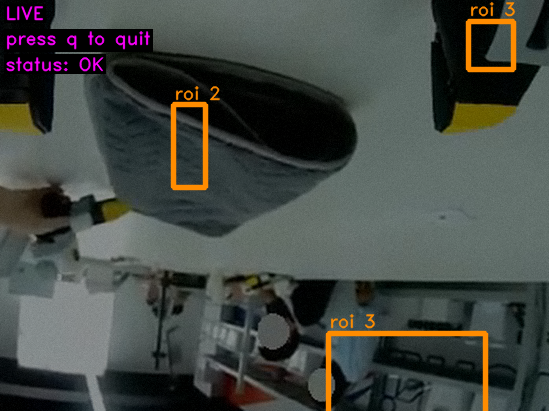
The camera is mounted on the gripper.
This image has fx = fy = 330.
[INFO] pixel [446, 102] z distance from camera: 9.8 centimetres
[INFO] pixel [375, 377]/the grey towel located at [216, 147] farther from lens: pixel [375, 377]
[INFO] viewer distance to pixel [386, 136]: 24.6 centimetres
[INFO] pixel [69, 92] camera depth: 21.1 centimetres
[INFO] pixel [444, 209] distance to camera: 37.3 centimetres
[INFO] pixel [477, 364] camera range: 205.4 centimetres
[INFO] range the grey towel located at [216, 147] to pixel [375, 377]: 324.6 centimetres
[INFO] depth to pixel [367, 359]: 197.2 centimetres
